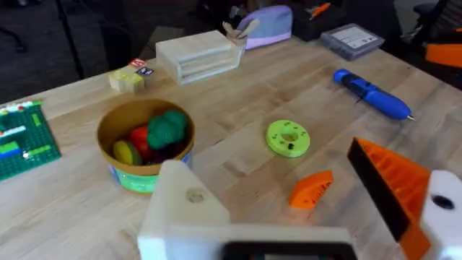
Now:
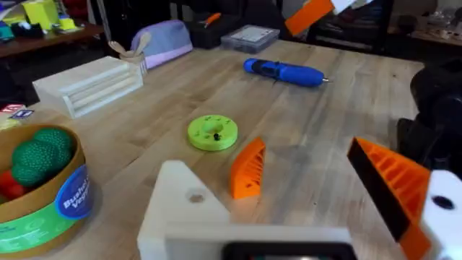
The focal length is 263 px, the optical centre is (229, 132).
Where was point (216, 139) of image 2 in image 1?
[290, 147]
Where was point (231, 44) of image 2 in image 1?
[329, 44]
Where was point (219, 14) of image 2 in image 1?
[328, 5]
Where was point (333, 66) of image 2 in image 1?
[424, 100]
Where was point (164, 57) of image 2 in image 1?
[263, 41]
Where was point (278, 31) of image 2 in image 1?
[382, 40]
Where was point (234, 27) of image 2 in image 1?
[339, 24]
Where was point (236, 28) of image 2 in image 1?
[340, 25]
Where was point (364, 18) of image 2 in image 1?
out of view
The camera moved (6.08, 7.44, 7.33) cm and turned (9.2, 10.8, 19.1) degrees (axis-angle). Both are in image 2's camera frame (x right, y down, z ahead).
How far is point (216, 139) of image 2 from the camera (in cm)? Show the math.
Match in image 1: (290, 147)
Lens distortion: small
Corrected for the turn = (290, 147) rotated by (-9.2, -10.8, -19.1) degrees = (249, 176)
Disparity in y = 176 - 139 = 37 px
Pixels from centre = 176 - 132 = 44 px
Depth = (focal length * move down - pixels from centre * move ahead) / disparity = (263 * 7.44 - 44 * 7.33) / 37 = (1956.72 - 322.52) / 37 = 1634.2 / 37 = 44.2 cm
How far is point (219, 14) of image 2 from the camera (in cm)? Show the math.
Match in image 1: (328, 5)
Lens distortion: small
Corrected for the turn = (328, 5) rotated by (-9.2, -10.8, -19.1) degrees = (236, 42)
Disparity in y = 42 - 14 = 28 px
Pixels from centre = 42 - 132 = -90 px
Depth = (focal length * move down - pixels from centre * move ahead) / disparity = (263 * 7.44 - (-90) * 7.33) / 28 = (1956.72 - (-659.7)) / 28 = 2616.42 / 28 = 93.4 cm
